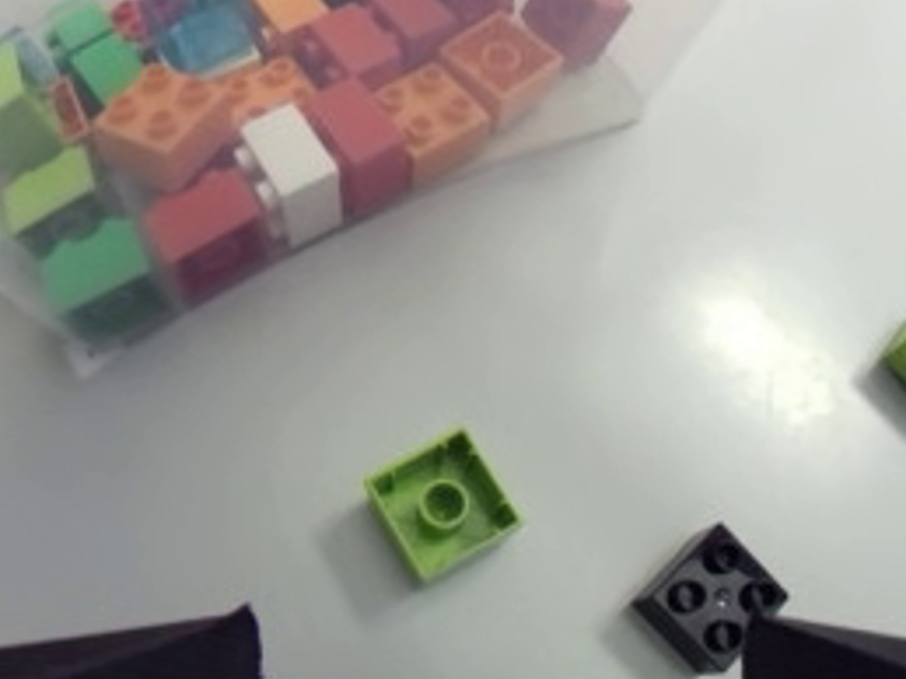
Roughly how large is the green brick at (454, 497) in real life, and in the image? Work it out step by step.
Real size ≈ 3.3 cm
Endpoints: (389, 535), (492, 476)
Size in pixels = √((492 − 389)² + (535 − 476)²) = 119 px
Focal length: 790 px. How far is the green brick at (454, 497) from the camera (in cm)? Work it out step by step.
Distance from the camera = focal length × real size ÷ size in pixels = 790 × 3.3 ÷ 119 = 21.9 cm
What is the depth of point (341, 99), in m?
0.187
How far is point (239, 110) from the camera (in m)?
0.168
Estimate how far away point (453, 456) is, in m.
0.225
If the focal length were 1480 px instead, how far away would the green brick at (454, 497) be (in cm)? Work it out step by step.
Distance from the camera = focal length × real size ÷ size in pixels = 1480 × 3.3 ÷ 119 = 41.0 cm
